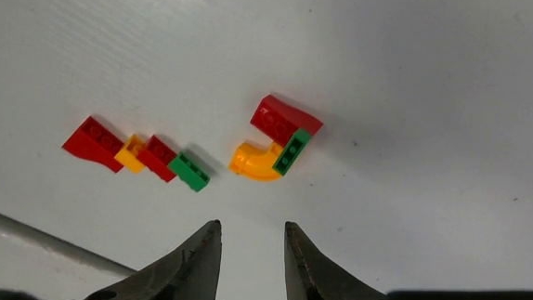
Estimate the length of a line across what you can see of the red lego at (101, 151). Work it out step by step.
True span ≈ 3.1 cm
Edges: (75, 131), (121, 167)
Span in pixels = √((121 - 75)² + (167 - 131)²) = 58 px
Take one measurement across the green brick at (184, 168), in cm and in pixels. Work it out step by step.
True span ≈ 2.4 cm
Edges: (173, 158), (205, 186)
Span in pixels = √((205 - 173)² + (186 - 158)²) = 43 px
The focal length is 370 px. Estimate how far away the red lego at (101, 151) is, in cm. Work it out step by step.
Distance from the camera = focal length × true span / span in pixels = 370 × 3.1 / 58 = 19.8 cm
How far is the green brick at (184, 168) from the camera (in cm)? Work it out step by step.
Distance from the camera = focal length × true span / span in pixels = 370 × 2.4 / 43 = 20.7 cm
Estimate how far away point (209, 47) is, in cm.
17.8
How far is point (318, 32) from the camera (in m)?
0.169
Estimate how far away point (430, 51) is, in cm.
16.9
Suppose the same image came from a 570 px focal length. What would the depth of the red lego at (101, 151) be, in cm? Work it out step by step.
Distance from the camera = focal length × true span / span in pixels = 570 × 3.1 / 58 = 30.5 cm
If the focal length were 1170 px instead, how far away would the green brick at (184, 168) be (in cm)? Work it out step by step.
Distance from the camera = focal length × true span / span in pixels = 1170 × 2.4 / 43 = 65.3 cm
